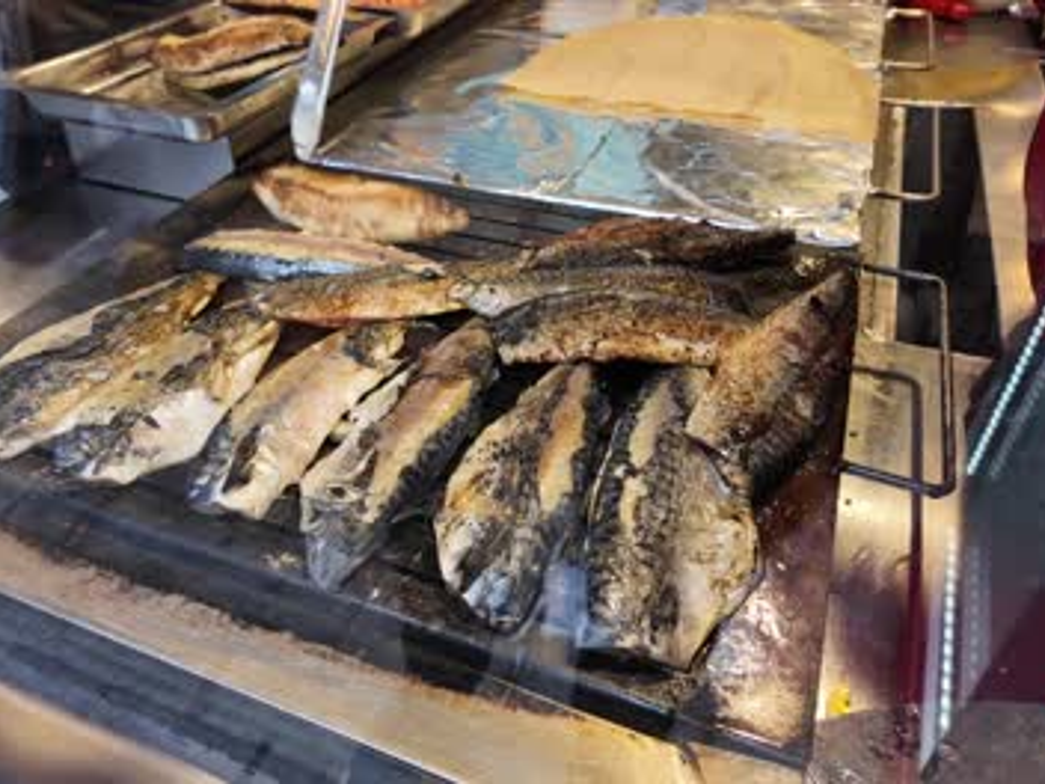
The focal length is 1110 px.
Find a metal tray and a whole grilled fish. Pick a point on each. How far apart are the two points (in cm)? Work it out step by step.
Metal tray: pixel (405, 574), depth ~ 78.6 cm
Whole grilled fish: pixel (663, 533), depth ~ 77.2 cm
Offset across the image ~ 18.3 cm
Depth offset = 78.6 - 77.2 = 1.4 cm
Total distance = sqrt(offset across the image**2 + depth offset**2) = sqrt(18.3**2 + 1.4**2) = 18.4 cm
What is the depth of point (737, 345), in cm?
90.9
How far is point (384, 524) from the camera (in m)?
0.80
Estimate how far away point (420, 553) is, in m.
0.80
